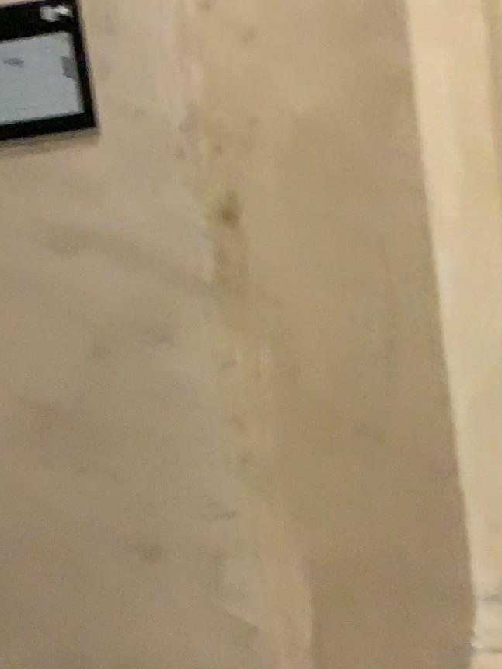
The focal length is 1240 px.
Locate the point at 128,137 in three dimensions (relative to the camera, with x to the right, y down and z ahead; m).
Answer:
(-0.19, -0.31, 1.92)

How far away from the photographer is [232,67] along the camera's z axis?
2.03m

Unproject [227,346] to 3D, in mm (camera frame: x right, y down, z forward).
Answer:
(-37, 20, 1974)

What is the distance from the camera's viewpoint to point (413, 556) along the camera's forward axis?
2690mm

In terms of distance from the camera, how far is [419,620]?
2.69 metres

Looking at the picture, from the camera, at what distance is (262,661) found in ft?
6.67

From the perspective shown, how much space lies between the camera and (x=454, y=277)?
2.81 metres

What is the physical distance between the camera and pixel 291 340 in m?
2.16

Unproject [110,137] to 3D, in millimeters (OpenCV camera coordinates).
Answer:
(-217, -307, 1932)

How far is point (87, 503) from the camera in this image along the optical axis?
6.72ft

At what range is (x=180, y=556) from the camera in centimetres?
202

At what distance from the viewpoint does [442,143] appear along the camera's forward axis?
282 cm
